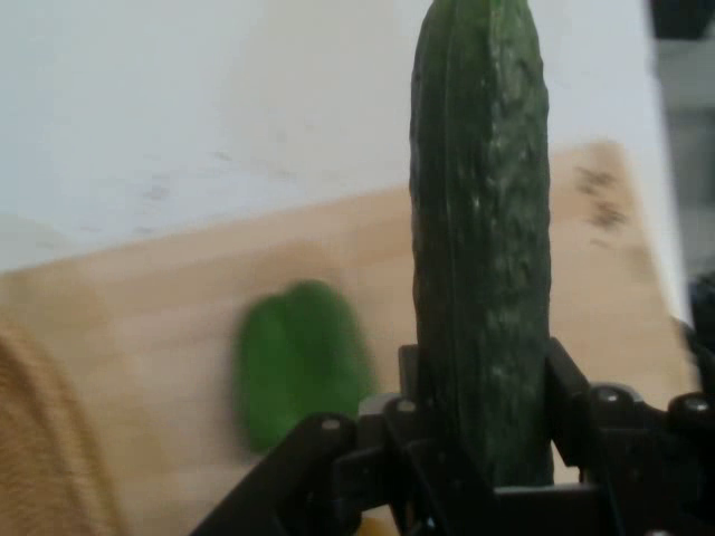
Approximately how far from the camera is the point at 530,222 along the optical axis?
0.15 meters

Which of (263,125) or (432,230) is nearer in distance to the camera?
(432,230)

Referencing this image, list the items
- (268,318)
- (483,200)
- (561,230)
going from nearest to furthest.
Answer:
(483,200) → (268,318) → (561,230)

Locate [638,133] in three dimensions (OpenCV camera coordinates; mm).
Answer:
(170, -81, 413)

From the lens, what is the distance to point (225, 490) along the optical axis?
0.37 meters

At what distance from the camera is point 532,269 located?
0.15m

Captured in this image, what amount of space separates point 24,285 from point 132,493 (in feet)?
0.46

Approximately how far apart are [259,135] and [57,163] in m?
0.13

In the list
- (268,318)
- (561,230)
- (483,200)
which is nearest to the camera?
(483,200)

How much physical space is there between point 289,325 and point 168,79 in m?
0.21

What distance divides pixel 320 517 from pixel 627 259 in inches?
12.21

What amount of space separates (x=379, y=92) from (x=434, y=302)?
30.0 cm

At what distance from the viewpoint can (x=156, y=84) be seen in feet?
1.46

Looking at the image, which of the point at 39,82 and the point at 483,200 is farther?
the point at 39,82

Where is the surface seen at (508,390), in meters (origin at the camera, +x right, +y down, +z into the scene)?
(0.033, 0.027, 0.150)

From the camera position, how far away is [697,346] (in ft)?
1.27

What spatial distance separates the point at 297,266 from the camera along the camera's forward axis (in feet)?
1.31

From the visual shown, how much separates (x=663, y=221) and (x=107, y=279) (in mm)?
328

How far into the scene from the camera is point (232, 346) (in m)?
0.39

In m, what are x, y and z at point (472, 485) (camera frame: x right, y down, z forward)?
(0.017, 0.033, 0.104)

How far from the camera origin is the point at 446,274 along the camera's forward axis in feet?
0.50

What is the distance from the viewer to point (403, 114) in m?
0.43

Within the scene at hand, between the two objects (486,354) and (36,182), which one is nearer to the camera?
(486,354)
